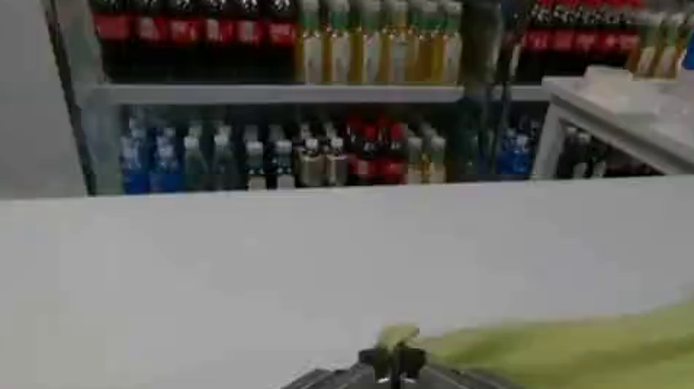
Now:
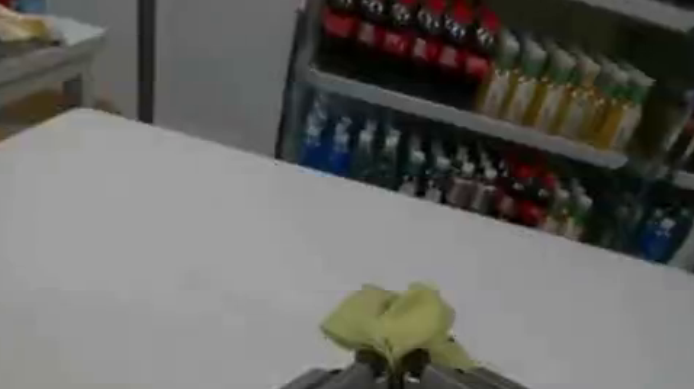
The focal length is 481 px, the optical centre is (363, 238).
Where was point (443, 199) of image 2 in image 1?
[298, 183]
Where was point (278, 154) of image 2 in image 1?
[92, 191]
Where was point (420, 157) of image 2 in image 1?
[258, 147]
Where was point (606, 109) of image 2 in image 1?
[428, 44]
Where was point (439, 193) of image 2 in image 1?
[291, 179]
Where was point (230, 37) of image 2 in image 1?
[13, 76]
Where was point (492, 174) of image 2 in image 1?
[339, 143]
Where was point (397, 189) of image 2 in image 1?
[245, 188]
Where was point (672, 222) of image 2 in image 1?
[526, 137]
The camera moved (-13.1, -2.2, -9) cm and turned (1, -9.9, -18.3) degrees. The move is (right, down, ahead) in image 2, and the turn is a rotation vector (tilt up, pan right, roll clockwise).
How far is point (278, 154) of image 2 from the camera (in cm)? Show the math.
Match in image 1: (92, 191)
Lens distortion: small
Without the rotation = (92, 191) rotated by (-1, 9.9, 18.3) degrees = (216, 139)
Disparity in x = 216 - 278 = -62 px
Pixels from centre = 216 - 363 = -147 px
Depth = (focal length × move right - pixels from centre × move ahead) / disparity = (481 × (-13.1) - (-147) × (-9)) / (-62) = (-6301.1 - 1323) / (-62) = -7624.1 / (-62) = 123.0 cm
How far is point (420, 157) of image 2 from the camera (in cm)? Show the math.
Match in image 1: (258, 147)
Lens distortion: small
Without the rotation = (258, 147) rotated by (-1, 9.9, 18.3) degrees = (373, 142)
Disparity in x = 373 - 420 = -47 px
Pixels from centre = 373 - 363 = 10 px
Depth = (focal length × move right - pixels from centre × move ahead) / disparity = (481 × (-13.1) - 10 × (-9)) / (-47) = (-6301.1 - (-90)) / (-47) = -6211.1 / (-47) = 132.2 cm
